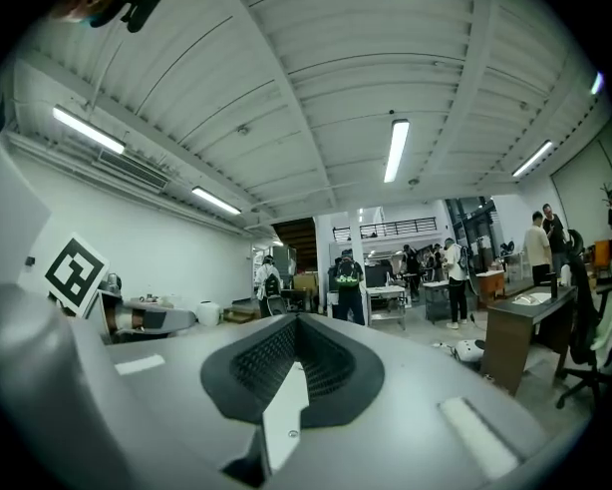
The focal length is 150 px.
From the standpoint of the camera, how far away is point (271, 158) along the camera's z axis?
2.11m

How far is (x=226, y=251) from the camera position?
4.33 m

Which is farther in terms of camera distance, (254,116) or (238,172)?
(238,172)

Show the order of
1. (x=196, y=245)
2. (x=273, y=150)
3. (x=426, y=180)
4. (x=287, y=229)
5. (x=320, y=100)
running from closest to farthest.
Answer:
(x=320, y=100)
(x=273, y=150)
(x=426, y=180)
(x=196, y=245)
(x=287, y=229)

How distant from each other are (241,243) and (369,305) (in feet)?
14.14

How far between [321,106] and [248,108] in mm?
812

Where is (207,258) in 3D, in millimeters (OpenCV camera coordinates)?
(-2669, 400, 3665)

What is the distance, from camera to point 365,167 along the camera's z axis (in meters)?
2.37

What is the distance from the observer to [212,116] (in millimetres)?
1244

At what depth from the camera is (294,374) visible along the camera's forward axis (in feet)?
2.64

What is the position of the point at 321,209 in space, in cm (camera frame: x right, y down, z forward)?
(38.3, -88.3, 364.9)

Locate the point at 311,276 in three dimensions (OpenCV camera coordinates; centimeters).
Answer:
(12.8, 73.7, 344.9)

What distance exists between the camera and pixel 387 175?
2055 millimetres

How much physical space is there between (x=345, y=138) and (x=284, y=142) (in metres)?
0.84

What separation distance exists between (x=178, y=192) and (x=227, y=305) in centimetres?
338.6

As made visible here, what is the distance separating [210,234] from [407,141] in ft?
15.85

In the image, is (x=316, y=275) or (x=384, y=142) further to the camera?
(x=316, y=275)

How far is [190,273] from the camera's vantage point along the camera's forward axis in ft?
10.27

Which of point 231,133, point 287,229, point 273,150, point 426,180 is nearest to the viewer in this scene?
point 231,133

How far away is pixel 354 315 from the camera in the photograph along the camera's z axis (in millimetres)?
2292

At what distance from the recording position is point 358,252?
3161 millimetres

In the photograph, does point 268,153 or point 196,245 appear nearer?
point 268,153

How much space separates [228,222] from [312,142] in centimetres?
357.9
